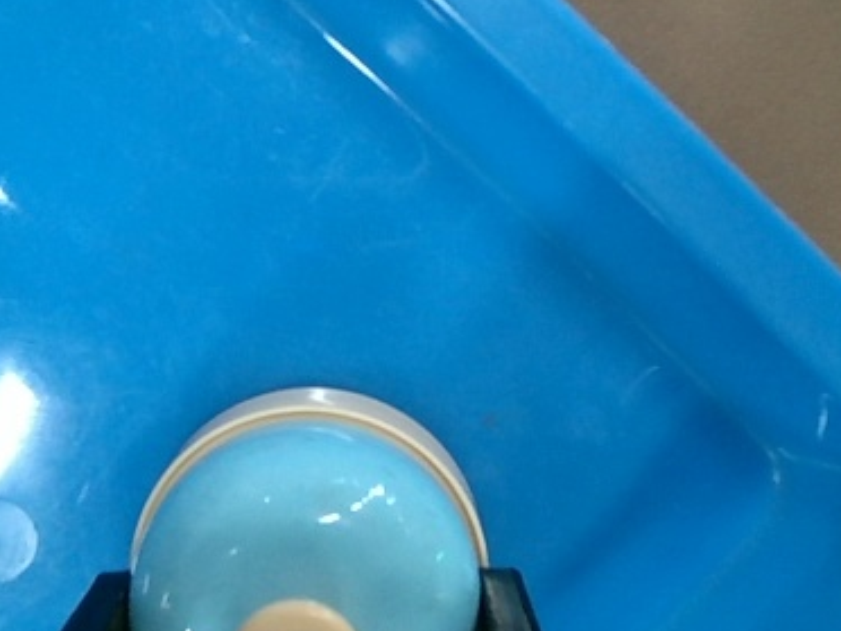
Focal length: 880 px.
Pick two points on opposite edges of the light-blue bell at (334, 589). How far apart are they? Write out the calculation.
Real size ≈ 5.4 cm
Endpoints: (132, 589), (478, 589)
Size in the image = 478 - 132 = 346 px
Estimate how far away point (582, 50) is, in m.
0.135
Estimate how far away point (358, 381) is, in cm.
16.9
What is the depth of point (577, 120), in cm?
13.6
